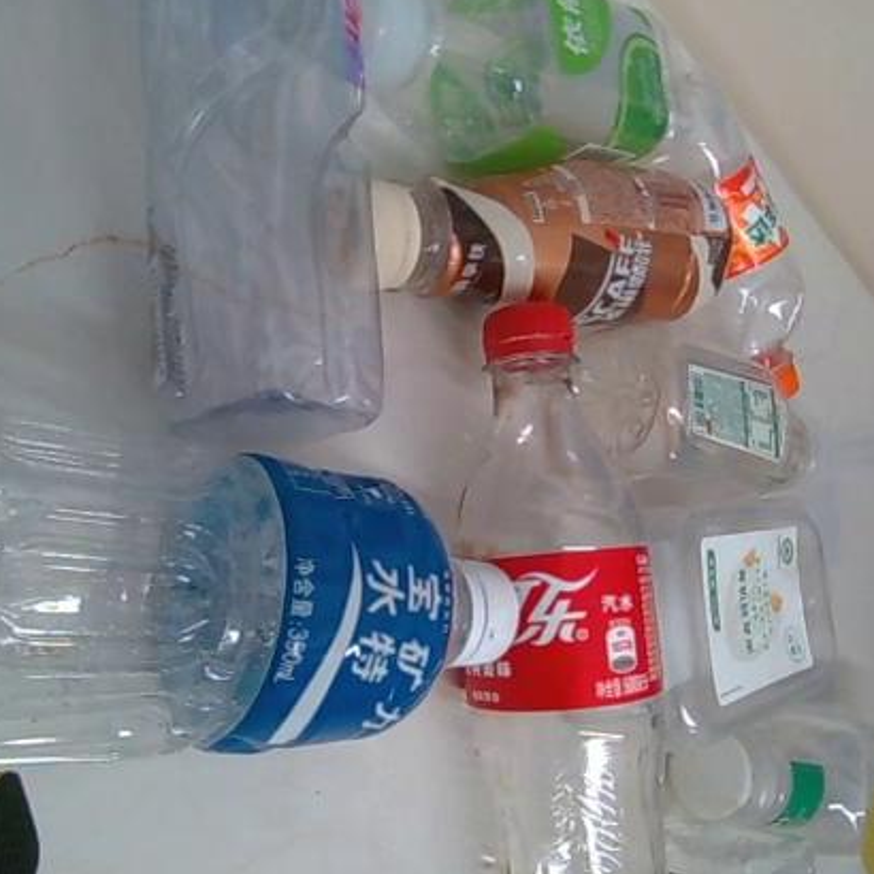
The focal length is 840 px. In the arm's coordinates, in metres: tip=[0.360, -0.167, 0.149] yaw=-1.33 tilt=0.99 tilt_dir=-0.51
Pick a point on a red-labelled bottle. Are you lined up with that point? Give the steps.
Red-labelled bottle: pixel (570, 693)
Spot straight below the gripper: (17, 751)
Offset right in the picture ≈ 0.130 m
Offset up in the picture ≈ 0.010 m
Picture right, in the arm's axes = (cos(yaw), sin(yaw)) = (cos(-1.33), sin(-1.33)) = (0.238, -0.971)
Picture up, in the arm's axes = (-sin(yaw), cos(yaw)) = (0.971, 0.238)
Move = offset right × picture right + offset up × picture up = 0.130 × (0.238, -0.971) + 0.010 × (0.971, 0.238) = (0.041, -0.124) m
Target = tip + move = (0.360, -0.167) + (0.041, -0.124) = (0.401, -0.291) m
Distance to move = √(0.041² + (-0.124)²) = 0.131 m
Lined up (within 0.02 m)? 0.131 ≥ 0.02, so no
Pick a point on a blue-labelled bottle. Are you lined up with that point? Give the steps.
Blue-labelled bottle: pixel (175, 619)
Spot straight below the gripper: (17, 751)
Offset right in the picture ≈ 0.027 m
Offset up in the picture ≈ 0.028 m
Picture right, in the arm's axes = (cos(yaw), sin(yaw)) = (cos(-1.33), sin(-1.33)) = (0.238, -0.971)
Picture up, in the arm's axes = (-sin(yaw), cos(yaw)) = (0.971, 0.238)
Move = offset right × picture right + offset up × picture up = 0.027 × (0.238, -0.971) + 0.028 × (0.971, 0.238) = (0.034, -0.020) m
Target = tip + move = (0.360, -0.167) + (0.034, -0.020) = (0.394, -0.187) m
Distance to move = √(0.034² + (-0.020)²) = 0.039 m
Lined up (within 0.02 m)? 0.039 ≥ 0.02, so no
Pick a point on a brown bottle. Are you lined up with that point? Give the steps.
Brown bottle: pixel (570, 235)
Spot straight below the gripper: (17, 751)
Offset right in the picture ≈ 0.139 m
Offset up in the picture ≈ 0.156 m
Picture right, in the arm's axes = (cos(yaw), sin(yaw)) = (cos(-1.33), sin(-1.33)) = (0.238, -0.971)
Picture up, in the arm's axes = (-sin(yaw), cos(yaw)) = (0.971, 0.238)
Move = offset right × picture right + offset up × picture up = 0.139 × (0.238, -0.971) + 0.156 × (0.971, 0.238) = (0.185, -0.098) m
Target = tip + move = (0.360, -0.167) + (0.185, -0.098) = (0.545, -0.265) m
Distance to move = √(0.185² + (-0.098)²) = 0.209 m
Lined up (within 0.02 m)? 0.209 ≥ 0.02, so no
